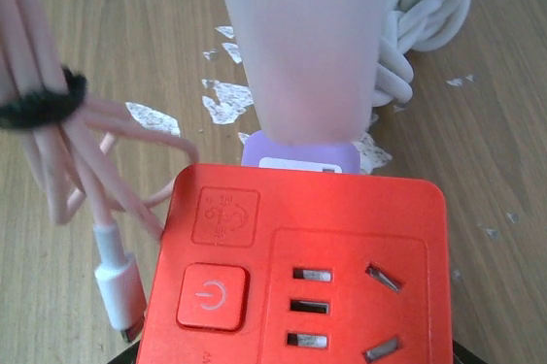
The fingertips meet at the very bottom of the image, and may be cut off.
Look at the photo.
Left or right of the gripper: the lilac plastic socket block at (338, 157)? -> right
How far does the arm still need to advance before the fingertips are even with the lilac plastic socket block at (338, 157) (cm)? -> approximately 3.5 centimeters
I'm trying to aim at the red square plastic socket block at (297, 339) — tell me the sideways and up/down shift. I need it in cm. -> right 0.1 centimeters, up 2.0 centimeters
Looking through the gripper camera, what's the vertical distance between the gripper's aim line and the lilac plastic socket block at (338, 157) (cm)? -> up 4.1 centimeters
